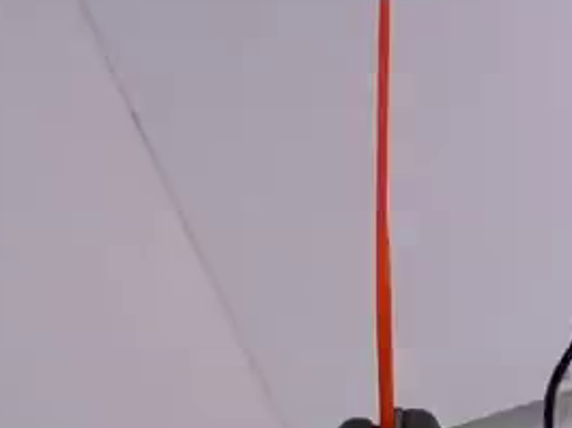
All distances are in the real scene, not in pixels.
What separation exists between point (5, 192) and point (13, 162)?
0.032 metres

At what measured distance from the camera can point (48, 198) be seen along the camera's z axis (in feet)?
2.251

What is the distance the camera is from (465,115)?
2.608 feet

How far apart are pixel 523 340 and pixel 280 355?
25.5cm

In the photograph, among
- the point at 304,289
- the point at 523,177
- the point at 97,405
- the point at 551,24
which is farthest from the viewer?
the point at 304,289

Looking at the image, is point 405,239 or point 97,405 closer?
point 97,405

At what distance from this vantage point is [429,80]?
0.792m

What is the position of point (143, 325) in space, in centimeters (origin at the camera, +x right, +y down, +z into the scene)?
(-12.1, 9.5, 75.2)

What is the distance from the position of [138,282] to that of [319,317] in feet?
0.696

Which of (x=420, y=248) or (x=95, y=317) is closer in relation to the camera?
(x=95, y=317)

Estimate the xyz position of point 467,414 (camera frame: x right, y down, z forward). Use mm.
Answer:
(194, 212, 897)

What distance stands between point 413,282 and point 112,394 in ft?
1.070

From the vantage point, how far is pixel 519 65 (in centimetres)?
76.8

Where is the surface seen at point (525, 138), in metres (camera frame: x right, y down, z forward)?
(0.230, -0.072, 0.789)

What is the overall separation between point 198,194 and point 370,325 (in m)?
0.223

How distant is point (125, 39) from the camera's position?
2.759ft

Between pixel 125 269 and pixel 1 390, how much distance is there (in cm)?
20.2

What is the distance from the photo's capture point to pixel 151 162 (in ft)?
2.835

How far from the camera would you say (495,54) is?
770mm

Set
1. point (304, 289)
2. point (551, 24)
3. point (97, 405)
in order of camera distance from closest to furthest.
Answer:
point (97, 405), point (551, 24), point (304, 289)

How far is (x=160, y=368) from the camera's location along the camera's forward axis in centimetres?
75.5

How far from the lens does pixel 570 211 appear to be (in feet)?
2.631

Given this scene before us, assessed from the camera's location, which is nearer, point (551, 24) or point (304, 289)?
point (551, 24)
